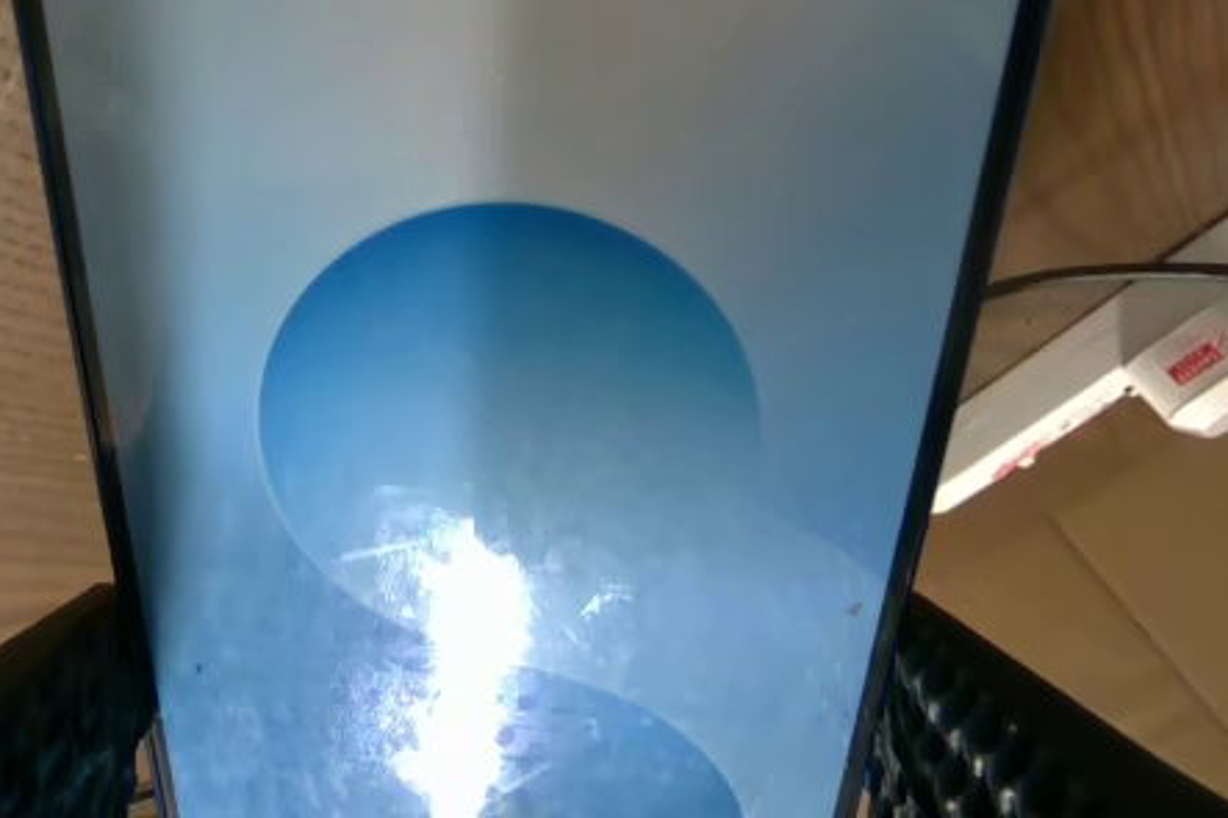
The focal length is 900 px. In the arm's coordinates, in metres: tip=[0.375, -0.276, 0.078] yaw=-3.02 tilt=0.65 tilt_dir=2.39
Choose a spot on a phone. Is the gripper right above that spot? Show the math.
Phone: at (528, 101)
Going straight down, the gripper lands at: (504, 639)
Gap right in the image ≈ 0.012 m
Gap up in the image ≈ 0.053 m
Image right, in the arm's axes = (cos(yaw), sin(yaw)) = (cos(-3.02), sin(-3.02)) = (-0.993, -0.121)
Image up, in the arm's axes = (-sin(yaw), cos(yaw)) = (0.121, -0.993)
Move = gap right · image right + gap up · image up = 0.012 · (-0.993, -0.121) + 0.053 · (0.121, -0.993) = (-0.006, -0.054) m
Target = tip + move = (0.375, -0.276) + (-0.006, -0.054) = (0.369, -0.330) m
Distance to move = √((-0.006)² + (-0.054)²) = 0.054 m
Lined up (within 0.02 m)? 0.054 ≥ 0.02, so no
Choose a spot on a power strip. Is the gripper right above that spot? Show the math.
Power strip: at (1182, 345)
Going straight down, the gripper lands at: (504, 639)
Gap right in the image ≈ 0.299 m
Gap up in the image ≈ -0.178 m (measured in the arm's xy plane; from this camera angle, the point appears above the landing spot)
Image right, in the arm's axes = (cos(yaw), sin(yaw)) = (cos(-3.02), sin(-3.02)) = (-0.993, -0.121)
Image up, in the arm's axes = (-sin(yaw), cos(yaw)) = (0.121, -0.993)
Move = gap right · image right + gap up · image up = 0.299 · (-0.993, -0.121) + (-0.178) · (0.121, -0.993) = (-0.318, 0.141) m
Target = tip + move = (0.375, -0.276) + (-0.318, 0.141) = (0.057, -0.135) m
Distance to move = √((-0.318)² + 0.141²) = 0.348 m
Lined up (within 0.02 m)? 0.348 ≥ 0.02, so no
